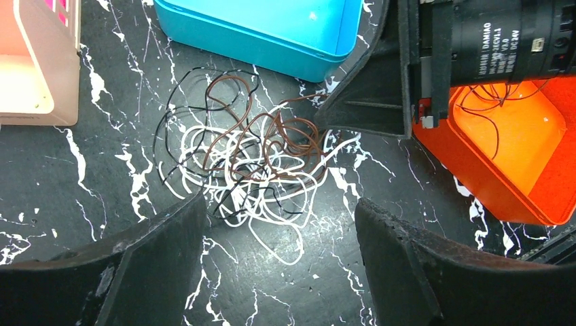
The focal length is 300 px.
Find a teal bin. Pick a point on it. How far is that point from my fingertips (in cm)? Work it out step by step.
Where the fingertips would meet: at (278, 200), depth ~ 14.9 cm
Teal bin: at (231, 33), depth ~ 25.4 cm
Forward = object depth - fingertip depth = 25.4 - 14.9 = 10.5 cm
Right of the fingertips ~ -4.2 cm
Down from the fingertips ~ -13.3 cm
Total distance = sqrt(forward**2 + right**2 + down**2) = sqrt(10.5**2 + (-4.2)**2 + (-13.3)**2) = 17.5 cm
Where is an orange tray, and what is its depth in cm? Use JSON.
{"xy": [532, 166], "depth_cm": 37.6}
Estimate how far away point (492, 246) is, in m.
0.353
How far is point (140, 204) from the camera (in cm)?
26.6
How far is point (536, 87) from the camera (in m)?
0.389
